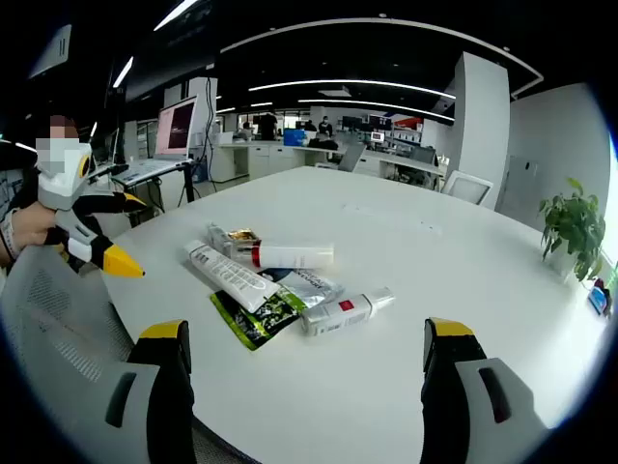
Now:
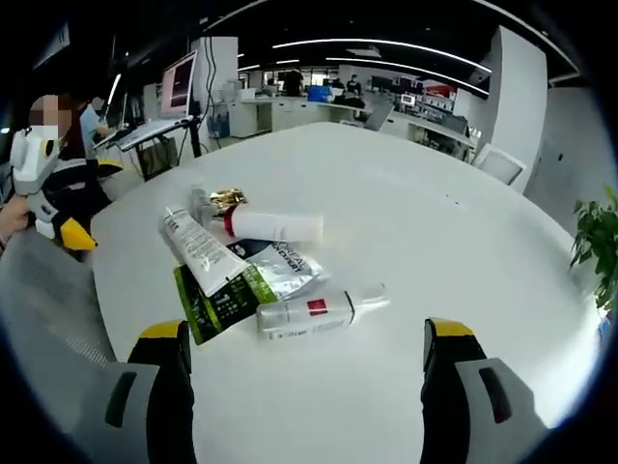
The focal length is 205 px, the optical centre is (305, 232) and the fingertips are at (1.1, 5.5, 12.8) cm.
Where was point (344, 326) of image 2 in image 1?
[366, 319]
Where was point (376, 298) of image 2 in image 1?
[385, 297]
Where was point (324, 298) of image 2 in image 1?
[349, 299]
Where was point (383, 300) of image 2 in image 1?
[390, 297]
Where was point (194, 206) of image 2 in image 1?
[216, 242]
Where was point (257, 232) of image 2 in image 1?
[280, 262]
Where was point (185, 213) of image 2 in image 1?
[209, 248]
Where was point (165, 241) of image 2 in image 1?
[191, 272]
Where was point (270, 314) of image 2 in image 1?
[314, 314]
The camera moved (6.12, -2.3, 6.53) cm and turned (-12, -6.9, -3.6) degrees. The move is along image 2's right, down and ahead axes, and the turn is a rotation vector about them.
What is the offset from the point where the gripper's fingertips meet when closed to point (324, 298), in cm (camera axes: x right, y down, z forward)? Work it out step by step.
In image 1: (349, 299)
Lens distortion: small
With the camera's turn undone = (349, 299) rotated by (12, 6.9, 3.6) degrees = (370, 259)
Disparity in x = 370 - 324 = 46 px
Pixels from centre = 370 - 305 = 65 px
Depth = (focal length * move right - pixels from centre * move ahead) / disparity = (205 * 6.12 - 65 * 6.53) / 46 = (1254.6 - 424.45) / 46 = 830.15 / 46 = 18.0 cm
Right of the camera: about 1.7 cm
Down from the camera: about 6.0 cm
Offset = (right, down, depth) - fingertips = (1.7, 6.0, 18.0) - (1.1, 5.5, 12.8) = (0.6, 0.5, 5.2) cm
If I closed now, would that point be between the fingertips? no
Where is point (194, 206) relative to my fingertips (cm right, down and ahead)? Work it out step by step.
In image 1: (216, 242)
Lens distortion: too large to triangulate
Estimated depth: about 28.9 cm
Right of the camera: about -17.7 cm
Down from the camera: about -4.2 cm
Offset = (right, down, depth) - fingertips = (-17.7, -4.2, 28.9) - (1.1, 5.5, 12.8) = (-18.8, -9.7, 16.1) cm
If I closed now, would that point be between the fingertips? no
